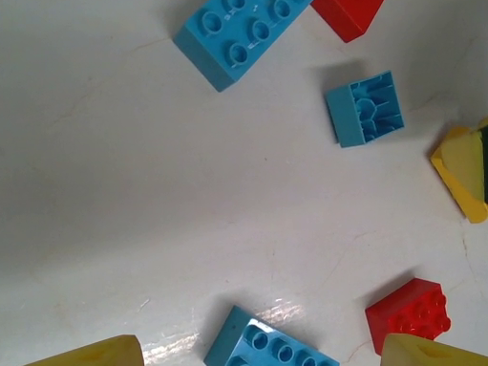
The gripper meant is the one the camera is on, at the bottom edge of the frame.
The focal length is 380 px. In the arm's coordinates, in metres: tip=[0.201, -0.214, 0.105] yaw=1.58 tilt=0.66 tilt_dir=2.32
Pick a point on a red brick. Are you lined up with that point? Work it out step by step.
Red brick: at (411, 313)
Spot straight below the gripper: (165, 288)
Offset right in the image ≈ 0.141 m
Offset up in the image ≈ -0.028 m
Image right, in the arm's axes = (cos(yaw), sin(yaw)) = (cos(1.58), sin(1.58)) = (-0.009, 1.000)
Image up, in the arm's axes = (-sin(yaw), cos(yaw)) = (-1.000, -0.009)
Move = offset right × image right + offset up × image up = 0.141 × (-0.009, 1.000) + (-0.028) × (-1.000, -0.009) = (0.027, 0.141) m
Goal = tip + move = (0.201, -0.214) + (0.027, 0.141) = (0.228, -0.073) m
Distance to move = √(0.027² + 0.141²) = 0.144 m
Lined up (within 0.02 m)? 0.144 ≥ 0.02, so no
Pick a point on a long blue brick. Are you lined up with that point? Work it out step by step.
Long blue brick: at (274, 363)
Spot straight below the gripper: (165, 288)
Offset right in the image ≈ 0.048 m
Offset up in the image ≈ -0.039 m
Image right, in the arm's axes = (cos(yaw), sin(yaw)) = (cos(1.58), sin(1.58)) = (-0.009, 1.000)
Image up, in the arm's axes = (-sin(yaw), cos(yaw)) = (-1.000, -0.009)
Move = offset right × image right + offset up × image up = 0.048 × (-0.009, 1.000) + (-0.039) × (-1.000, -0.009) = (0.039, 0.048) m
Goal = tip + move = (0.201, -0.214) + (0.039, 0.048) = (0.240, -0.166) m
Distance to move = √(0.039² + 0.048²) = 0.062 m
Lined up (within 0.02 m)? 0.062 ≥ 0.02, so no
